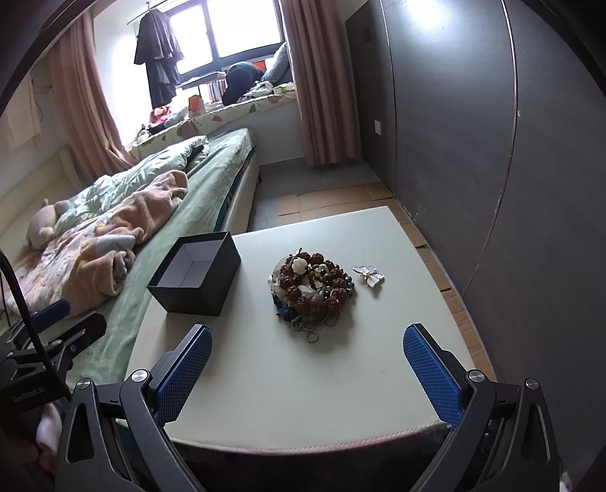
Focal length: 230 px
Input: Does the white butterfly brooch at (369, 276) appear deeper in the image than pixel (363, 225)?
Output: no
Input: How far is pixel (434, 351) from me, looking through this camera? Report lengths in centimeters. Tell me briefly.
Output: Somewhere near 7.8cm.
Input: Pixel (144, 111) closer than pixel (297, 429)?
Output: no
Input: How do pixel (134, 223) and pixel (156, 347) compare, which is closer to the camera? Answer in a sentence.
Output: Pixel (156, 347) is nearer.
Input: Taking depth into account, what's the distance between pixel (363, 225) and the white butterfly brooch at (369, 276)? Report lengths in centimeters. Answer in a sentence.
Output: The distance is about 11.9cm.
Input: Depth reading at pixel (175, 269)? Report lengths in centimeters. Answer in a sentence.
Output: The camera is 34.0cm from pixel (175, 269).
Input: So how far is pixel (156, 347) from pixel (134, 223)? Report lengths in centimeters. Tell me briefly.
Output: 40.3cm
